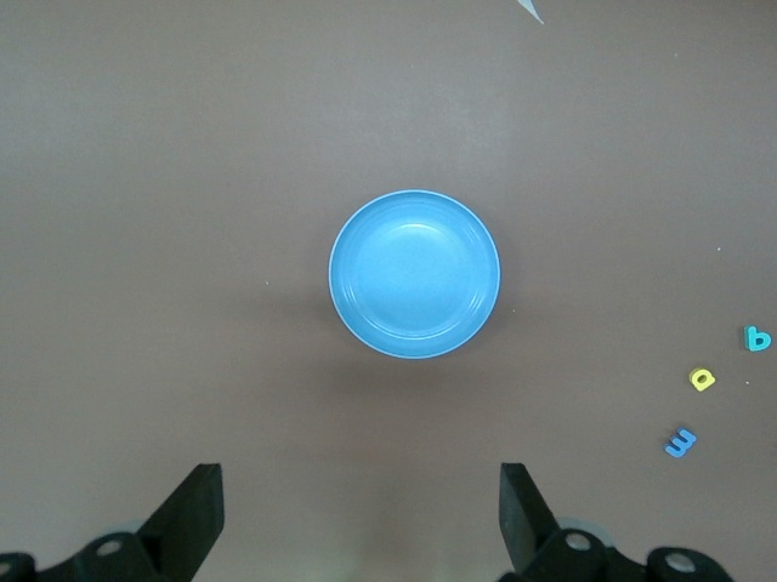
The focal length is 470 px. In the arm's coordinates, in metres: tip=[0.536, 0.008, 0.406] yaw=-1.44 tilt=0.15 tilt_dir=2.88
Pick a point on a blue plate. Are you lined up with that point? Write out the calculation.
Blue plate: pixel (413, 274)
Going straight down, the gripper lands at: (403, 271)
Offset right in the image: about 0.013 m
Offset up in the image: about -0.004 m
Image right, in the arm's axes = (cos(yaw), sin(yaw)) = (cos(-1.44), sin(-1.44)) = (0.130, -0.991)
Image up, in the arm's axes = (-sin(yaw), cos(yaw)) = (0.991, 0.130)
Move = offset right * image right + offset up * image up = 0.013 * (0.130, -0.991) + (-0.004) * (0.991, 0.130) = (-0.002, -0.013) m
New position = tip + move = (0.536, 0.008) + (-0.002, -0.013) = (0.534, -0.005) m
Distance to move = sqrt((-0.002)^2 + (-0.013)^2) = 0.013 m
Lined up (within 0.02 m)? 0.013 < 0.02, so yes
